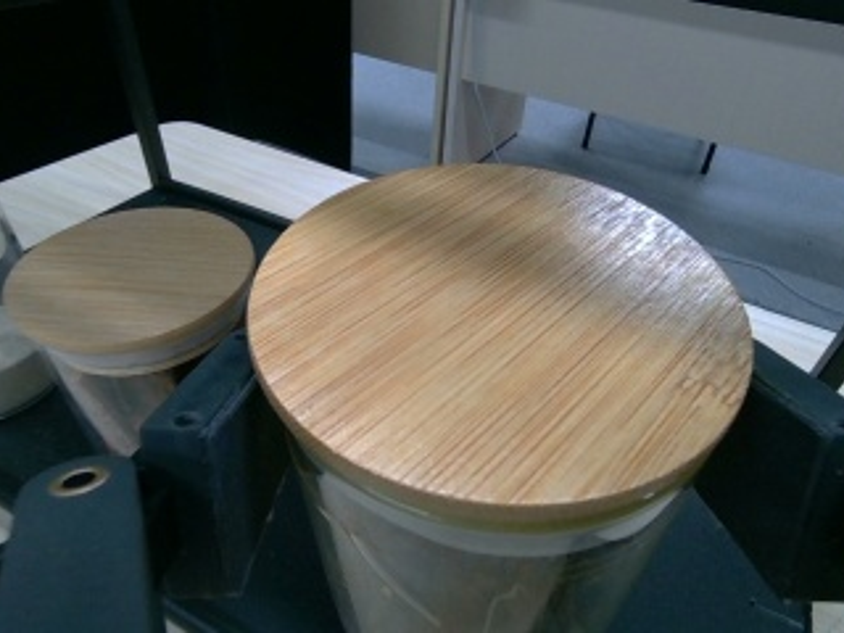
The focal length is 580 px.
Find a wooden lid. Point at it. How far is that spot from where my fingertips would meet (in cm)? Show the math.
Where the fingertips would meet: pixel (474, 350), depth ≈ 11.2 cm
Wooden lid: pixel (502, 336), depth ≈ 6.6 cm
Ahead = object depth - fingertip depth = 6.6 - 11.2 = -4.6 cm
Right of the fingertips ≈ 0.0 cm
Down from the fingertips ≈ -0.4 cm
Straight-line distance = √(ahead² + right² + down²) = √((-4.6)² + 0.0² + (-0.4)²) = 4.6 cm
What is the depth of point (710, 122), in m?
1.330
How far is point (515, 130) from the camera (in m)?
2.114
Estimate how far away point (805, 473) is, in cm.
6.7
